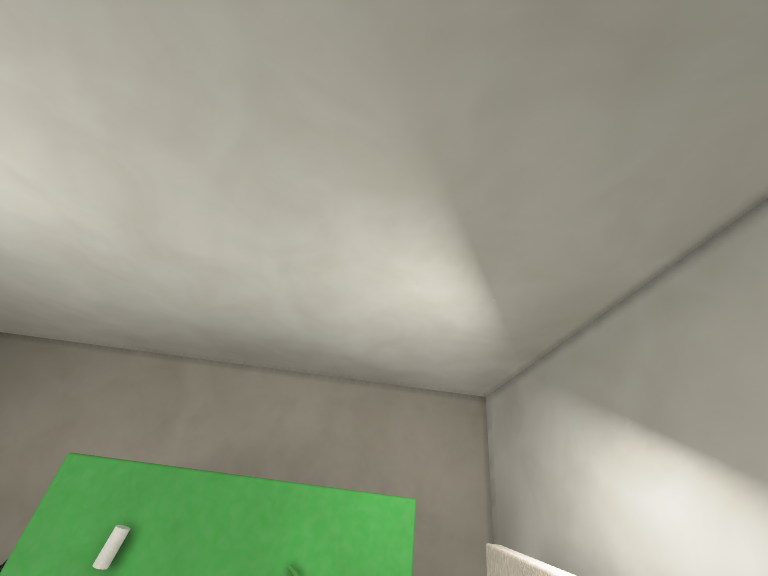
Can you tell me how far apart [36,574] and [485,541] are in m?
2.075

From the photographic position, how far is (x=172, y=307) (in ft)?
5.409

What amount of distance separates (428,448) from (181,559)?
142.5 centimetres

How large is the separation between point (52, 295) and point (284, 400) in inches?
55.38

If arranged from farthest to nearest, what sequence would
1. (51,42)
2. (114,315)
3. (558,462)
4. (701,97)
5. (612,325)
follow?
(114,315) → (558,462) → (612,325) → (51,42) → (701,97)

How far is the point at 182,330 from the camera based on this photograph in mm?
1916

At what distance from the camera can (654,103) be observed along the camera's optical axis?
23.79 inches

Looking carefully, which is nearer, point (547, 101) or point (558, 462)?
point (547, 101)

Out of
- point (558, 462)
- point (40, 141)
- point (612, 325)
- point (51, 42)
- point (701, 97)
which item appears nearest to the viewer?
point (701, 97)

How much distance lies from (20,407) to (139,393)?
0.721m

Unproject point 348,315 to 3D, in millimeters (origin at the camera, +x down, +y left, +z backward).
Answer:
(128, 165, -1499)

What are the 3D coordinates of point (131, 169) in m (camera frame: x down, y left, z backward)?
(-0.327, 0.697, -0.890)

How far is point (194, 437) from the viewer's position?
210.5 cm

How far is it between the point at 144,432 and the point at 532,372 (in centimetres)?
243.7

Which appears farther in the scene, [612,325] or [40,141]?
[612,325]

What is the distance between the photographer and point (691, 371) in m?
0.867

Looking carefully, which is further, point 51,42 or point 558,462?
point 558,462

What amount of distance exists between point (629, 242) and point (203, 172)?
1196 mm

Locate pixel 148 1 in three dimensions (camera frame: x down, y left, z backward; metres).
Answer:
(-0.497, 0.409, -0.559)

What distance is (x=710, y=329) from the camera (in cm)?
83.2

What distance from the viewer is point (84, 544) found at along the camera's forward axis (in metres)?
1.235

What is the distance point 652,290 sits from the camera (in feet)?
3.371

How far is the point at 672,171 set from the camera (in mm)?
715
